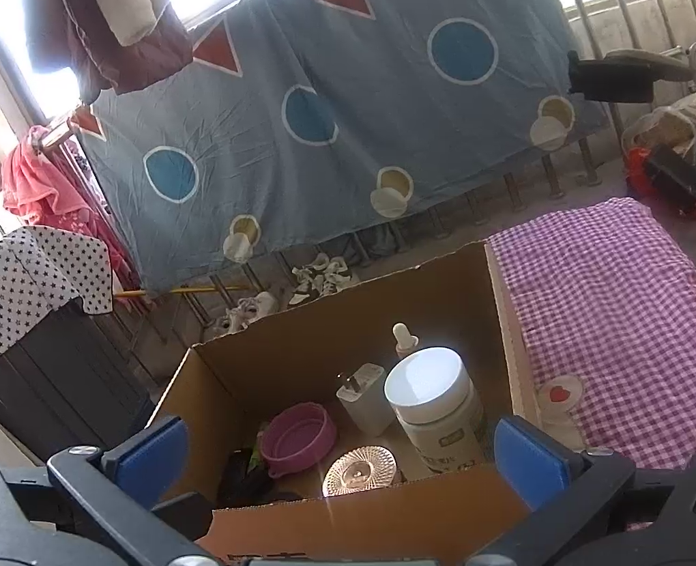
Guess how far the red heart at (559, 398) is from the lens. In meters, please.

0.361 m

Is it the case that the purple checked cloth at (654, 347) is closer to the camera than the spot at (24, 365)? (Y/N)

Y

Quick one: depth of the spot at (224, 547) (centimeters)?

29.4 cm

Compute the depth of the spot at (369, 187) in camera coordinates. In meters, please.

1.636 m

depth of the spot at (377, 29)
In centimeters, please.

138.0 cm

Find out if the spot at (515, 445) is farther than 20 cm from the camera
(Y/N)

N

